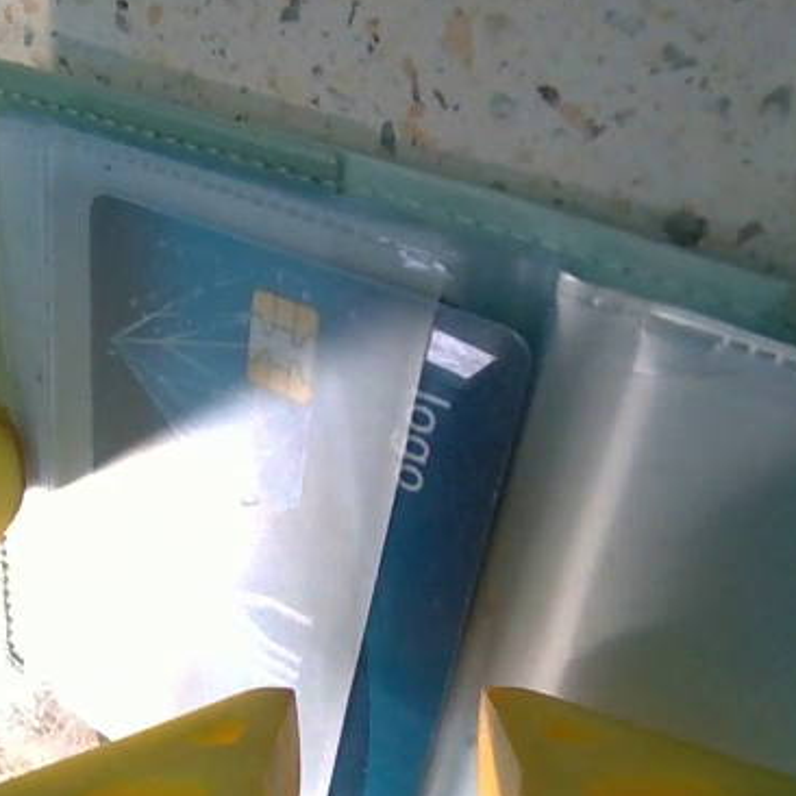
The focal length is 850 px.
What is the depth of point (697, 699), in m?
0.085
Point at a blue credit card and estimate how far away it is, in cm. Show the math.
Position in the image: (442, 538)
Endpoints: (375, 593), (468, 614)
Size in pixels = √((468 − 375)² + (614 − 593)²) = 95 px
Real size ≈ 1.1 cm
Distance = focal length × real size / size in pixels = 850 × 1.1 / 95 = 9.8 cm
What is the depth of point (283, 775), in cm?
8.2
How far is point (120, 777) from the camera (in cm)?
7.1
